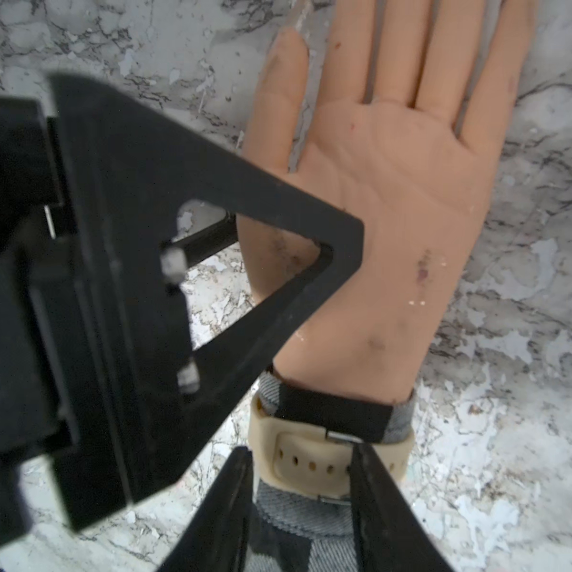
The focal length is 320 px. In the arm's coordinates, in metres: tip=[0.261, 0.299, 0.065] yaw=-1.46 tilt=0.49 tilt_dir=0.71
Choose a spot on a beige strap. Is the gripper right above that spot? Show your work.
Beige strap: pixel (308, 464)
Going straight down, the gripper lands at: (330, 390)
Offset right in the picture ≈ 0.003 m
Offset up in the picture ≈ -0.002 m
Picture right, in the arm's axes = (cos(yaw), sin(yaw)) = (cos(-1.46), sin(-1.46)) = (0.111, -0.994)
Picture up, in the arm's axes = (-sin(yaw), cos(yaw)) = (0.994, 0.111)
Move = offset right · picture right + offset up · picture up = 0.003 · (0.111, -0.994) + (-0.002) · (0.994, 0.111) = (-0.002, -0.003) m
Goal = tip + move = (0.261, 0.299) + (-0.002, -0.003) = (0.259, 0.296) m
Distance to move = √((-0.002)² + (-0.003)²) = 0.004 m
Lined up (within 0.02 m)? 0.004 < 0.02, so yes
